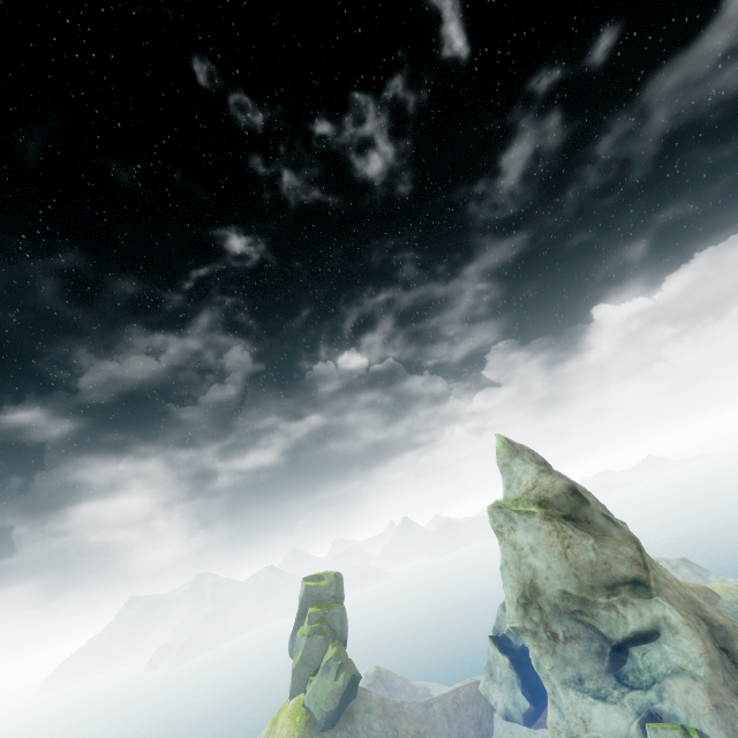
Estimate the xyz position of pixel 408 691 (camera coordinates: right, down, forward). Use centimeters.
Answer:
(705, 5716, 6544)

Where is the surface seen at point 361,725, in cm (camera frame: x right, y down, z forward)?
(-95, 4522, 4675)

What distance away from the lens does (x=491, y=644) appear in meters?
47.4

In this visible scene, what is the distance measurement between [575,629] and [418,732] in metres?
30.8

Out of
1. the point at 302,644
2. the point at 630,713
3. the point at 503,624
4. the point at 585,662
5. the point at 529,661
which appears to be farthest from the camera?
the point at 302,644

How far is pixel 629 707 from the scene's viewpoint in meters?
25.8

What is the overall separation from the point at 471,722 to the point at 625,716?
2948 cm

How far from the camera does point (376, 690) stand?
6438 cm

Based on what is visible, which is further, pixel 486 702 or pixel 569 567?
pixel 486 702

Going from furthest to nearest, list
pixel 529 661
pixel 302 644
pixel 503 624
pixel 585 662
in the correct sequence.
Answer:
pixel 302 644 > pixel 503 624 > pixel 529 661 > pixel 585 662

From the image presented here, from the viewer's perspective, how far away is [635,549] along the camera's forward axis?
32.0 metres

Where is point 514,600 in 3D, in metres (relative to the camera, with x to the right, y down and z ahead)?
(13.29, 21.07, 33.62)

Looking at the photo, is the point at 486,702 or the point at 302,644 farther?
the point at 302,644

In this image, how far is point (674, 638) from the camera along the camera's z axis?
27.1 meters

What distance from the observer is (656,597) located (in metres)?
29.1

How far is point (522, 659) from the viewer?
45594mm

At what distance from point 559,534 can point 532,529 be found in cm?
234

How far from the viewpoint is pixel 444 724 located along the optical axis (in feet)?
154

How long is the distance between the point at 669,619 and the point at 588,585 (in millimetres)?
5287

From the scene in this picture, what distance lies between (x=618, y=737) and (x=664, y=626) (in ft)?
26.9

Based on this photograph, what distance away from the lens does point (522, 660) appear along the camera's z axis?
4541 cm

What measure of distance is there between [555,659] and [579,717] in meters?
3.84

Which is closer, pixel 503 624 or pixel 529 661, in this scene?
pixel 529 661
